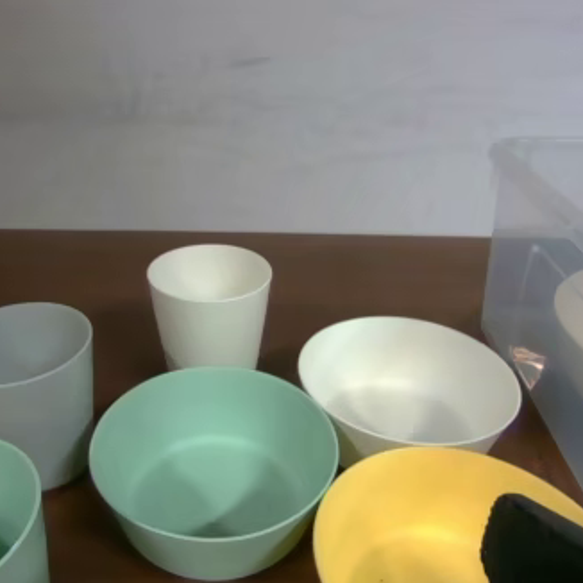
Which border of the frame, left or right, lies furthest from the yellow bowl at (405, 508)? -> left
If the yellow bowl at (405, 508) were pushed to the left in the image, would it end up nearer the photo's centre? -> yes
